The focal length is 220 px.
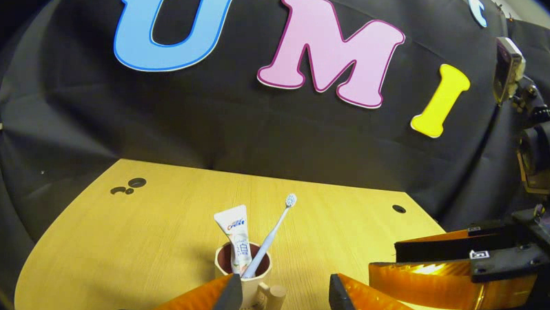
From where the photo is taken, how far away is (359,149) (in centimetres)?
65.6

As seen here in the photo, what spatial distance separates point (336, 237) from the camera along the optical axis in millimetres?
467

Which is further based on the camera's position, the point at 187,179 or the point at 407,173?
the point at 407,173

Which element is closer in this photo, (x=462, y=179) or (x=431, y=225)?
(x=431, y=225)

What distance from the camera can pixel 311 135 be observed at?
623 mm

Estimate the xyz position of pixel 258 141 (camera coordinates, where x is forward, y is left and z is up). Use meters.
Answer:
(0.627, 0.046, 0.045)

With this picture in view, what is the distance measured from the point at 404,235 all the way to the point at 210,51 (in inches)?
29.00

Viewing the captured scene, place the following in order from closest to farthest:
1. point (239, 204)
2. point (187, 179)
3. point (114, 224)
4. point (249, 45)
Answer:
1. point (114, 224)
2. point (249, 45)
3. point (239, 204)
4. point (187, 179)

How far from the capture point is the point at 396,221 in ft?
1.852

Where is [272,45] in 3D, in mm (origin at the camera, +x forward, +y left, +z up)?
(471, 10, 300)

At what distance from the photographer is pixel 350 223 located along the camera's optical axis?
528 mm

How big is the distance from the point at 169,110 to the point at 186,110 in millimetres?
49

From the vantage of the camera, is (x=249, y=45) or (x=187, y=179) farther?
(x=187, y=179)

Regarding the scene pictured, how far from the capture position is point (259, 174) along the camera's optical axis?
69.6 cm

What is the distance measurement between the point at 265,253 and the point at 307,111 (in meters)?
0.430

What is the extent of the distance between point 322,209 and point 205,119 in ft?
1.394

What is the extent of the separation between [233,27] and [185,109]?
0.268 meters

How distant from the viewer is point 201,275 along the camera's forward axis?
11.84 inches

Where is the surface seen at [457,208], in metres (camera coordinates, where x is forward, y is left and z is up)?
(0.718, -0.829, -0.248)

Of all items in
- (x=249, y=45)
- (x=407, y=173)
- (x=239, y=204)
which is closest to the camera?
(x=249, y=45)

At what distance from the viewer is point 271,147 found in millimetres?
640

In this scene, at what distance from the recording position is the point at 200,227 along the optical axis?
423 millimetres

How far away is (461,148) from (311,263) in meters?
0.776
